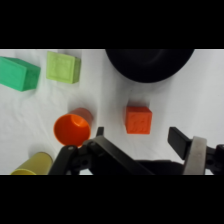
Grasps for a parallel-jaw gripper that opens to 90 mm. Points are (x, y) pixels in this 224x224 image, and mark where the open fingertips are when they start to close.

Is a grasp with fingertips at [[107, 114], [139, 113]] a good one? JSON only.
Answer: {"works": false, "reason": "finger_hits_object"}

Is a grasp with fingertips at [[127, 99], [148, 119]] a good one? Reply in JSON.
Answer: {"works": false, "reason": "finger_hits_object"}

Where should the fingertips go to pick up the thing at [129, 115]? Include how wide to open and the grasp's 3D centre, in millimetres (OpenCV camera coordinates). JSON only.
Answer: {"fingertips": [[120, 119], [153, 120]], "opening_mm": 83, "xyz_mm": [61, 16, 299]}

